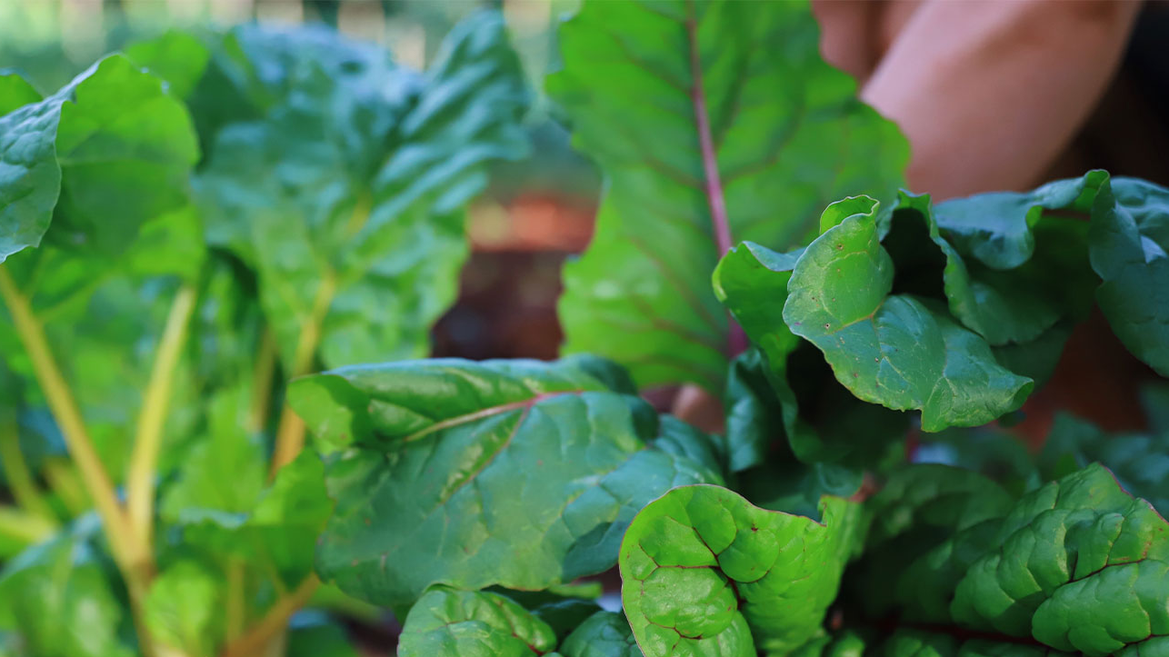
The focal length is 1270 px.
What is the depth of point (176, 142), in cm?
43.7
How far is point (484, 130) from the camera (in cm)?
53.9
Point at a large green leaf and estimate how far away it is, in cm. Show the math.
Location: (486, 472)
Edges: (326, 483), (711, 452)
Span in the image = sqrt((711 - 326)^2 + (483 - 452)^2) = 386 px
Actual span: about 11.7 cm
Distance = focal length * actual span / span in the image = 1270 * 11.7 / 386 = 38.5 cm
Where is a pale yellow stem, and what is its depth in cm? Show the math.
Location: (154, 419)
Edges: (138, 543), (182, 288)
Span in the image = sqrt((182 - 138)^2 + (543 - 288)^2) = 259 px
Actual span: about 11.1 cm
Distance = focal length * actual span / span in the image = 1270 * 11.1 / 259 = 54.4 cm
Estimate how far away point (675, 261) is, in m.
0.46
